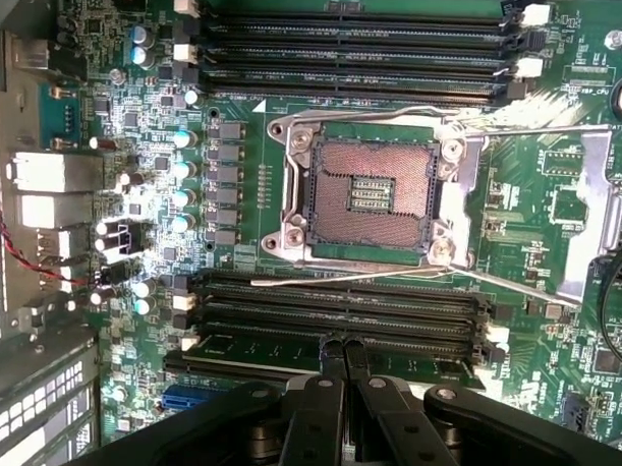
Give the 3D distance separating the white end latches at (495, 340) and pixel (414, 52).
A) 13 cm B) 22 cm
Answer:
A) 13 cm
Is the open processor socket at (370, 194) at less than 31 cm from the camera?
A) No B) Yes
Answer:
B) Yes
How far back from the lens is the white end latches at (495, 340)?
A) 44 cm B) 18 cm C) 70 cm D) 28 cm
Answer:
B) 18 cm
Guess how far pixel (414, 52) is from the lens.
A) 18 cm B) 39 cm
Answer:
A) 18 cm
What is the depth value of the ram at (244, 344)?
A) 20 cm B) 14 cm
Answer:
A) 20 cm
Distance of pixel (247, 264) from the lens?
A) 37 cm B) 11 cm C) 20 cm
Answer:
C) 20 cm
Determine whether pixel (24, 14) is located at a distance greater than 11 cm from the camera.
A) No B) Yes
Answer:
B) Yes
